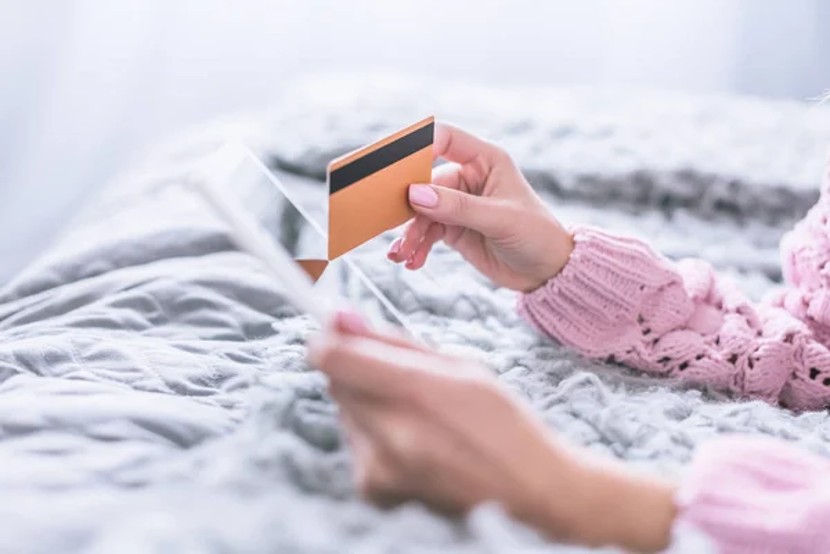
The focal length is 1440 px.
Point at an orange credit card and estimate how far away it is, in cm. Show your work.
Location: (376, 186)
Edges: (328, 258), (433, 118)
Apparent size = sqrt((433 - 328)^2 + (258 - 118)^2) = 175 px
Actual size ≈ 9.5 cm
Depth = focal length * actual size / apparent size = 1440 * 9.5 / 175 = 78.2 cm
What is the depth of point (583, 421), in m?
0.752
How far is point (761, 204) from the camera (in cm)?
109.5
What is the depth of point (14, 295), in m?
0.877
